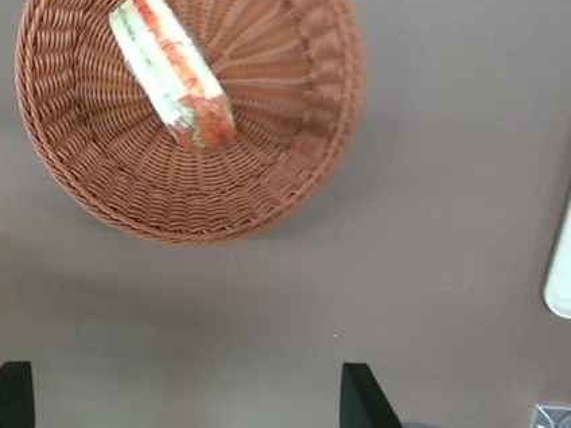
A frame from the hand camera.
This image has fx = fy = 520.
Prompt: Measuring x from the photo's centre, increasing to the left, is the sandwich's horizontal error positive or negative?
Response: positive

Prompt: If the sandwich were knocked straight sideways toward the farther of the photo's left and right edges, which edge would it head for, left or right?
Response: right

